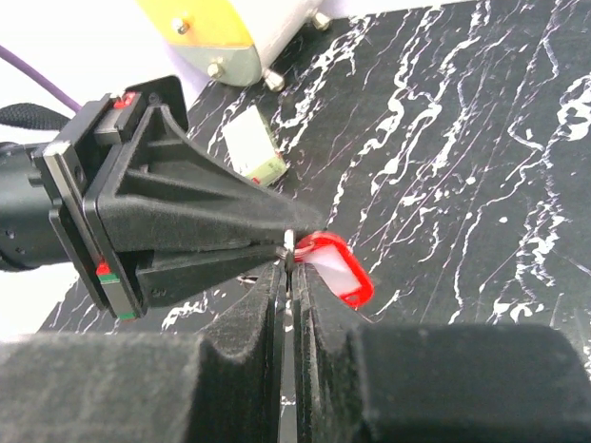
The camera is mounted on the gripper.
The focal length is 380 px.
which is nearer, point (x=264, y=225) or point (x=132, y=126)
point (x=264, y=225)
How far from the camera would you say point (x=163, y=313) is? No need to be exact.
44 cm
Given point (x=319, y=226) and point (x=65, y=317), return the one closer to the camera.
point (x=319, y=226)
